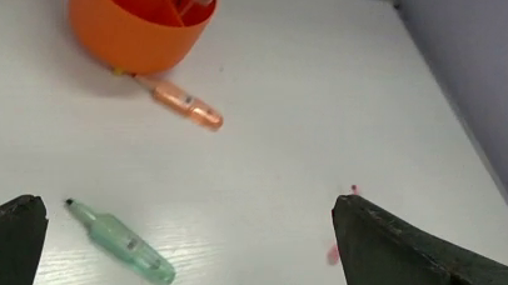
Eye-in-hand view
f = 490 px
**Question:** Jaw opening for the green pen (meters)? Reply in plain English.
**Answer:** The green pen: about 0.026 m.

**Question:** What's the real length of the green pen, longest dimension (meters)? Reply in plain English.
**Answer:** Approximately 0.117 m.

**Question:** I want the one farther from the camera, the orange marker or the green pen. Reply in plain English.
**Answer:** It's the orange marker.

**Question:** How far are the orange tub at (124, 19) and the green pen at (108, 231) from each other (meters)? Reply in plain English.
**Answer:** The distance is about 0.199 m.

